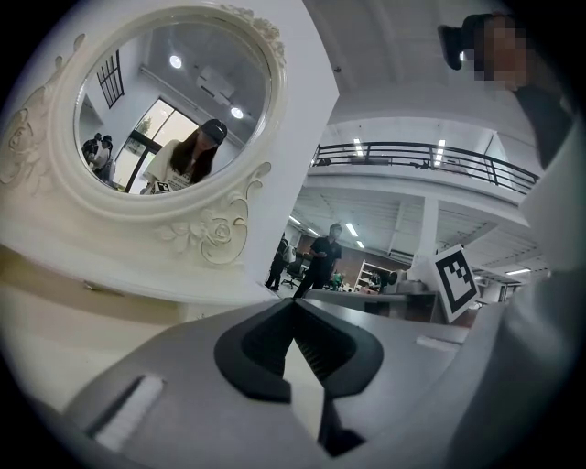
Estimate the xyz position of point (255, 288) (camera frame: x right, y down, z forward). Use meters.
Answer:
(-0.098, 0.139, 0.330)

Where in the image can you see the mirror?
[169,100]

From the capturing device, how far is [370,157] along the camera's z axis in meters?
2.573

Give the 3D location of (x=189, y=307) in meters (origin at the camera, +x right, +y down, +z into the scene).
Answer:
(-0.181, 0.128, 0.189)

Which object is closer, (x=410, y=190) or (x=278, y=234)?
(x=278, y=234)

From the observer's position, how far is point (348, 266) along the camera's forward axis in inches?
185.07

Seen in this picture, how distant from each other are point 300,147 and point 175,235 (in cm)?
53.1

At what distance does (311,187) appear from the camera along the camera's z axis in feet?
10.064

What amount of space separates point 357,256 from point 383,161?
10.613 ft

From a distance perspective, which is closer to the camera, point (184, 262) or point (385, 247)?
point (184, 262)

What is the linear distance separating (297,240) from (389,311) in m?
4.582

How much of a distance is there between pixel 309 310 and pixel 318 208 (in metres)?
4.249

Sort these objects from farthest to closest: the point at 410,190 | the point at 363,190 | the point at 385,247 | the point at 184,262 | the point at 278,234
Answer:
the point at 385,247
the point at 363,190
the point at 410,190
the point at 278,234
the point at 184,262

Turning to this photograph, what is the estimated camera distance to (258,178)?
1.180ft

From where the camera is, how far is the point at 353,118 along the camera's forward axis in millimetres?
3304

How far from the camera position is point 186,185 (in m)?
0.242

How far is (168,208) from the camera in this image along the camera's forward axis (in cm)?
20.9

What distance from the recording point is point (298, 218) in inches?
177.99
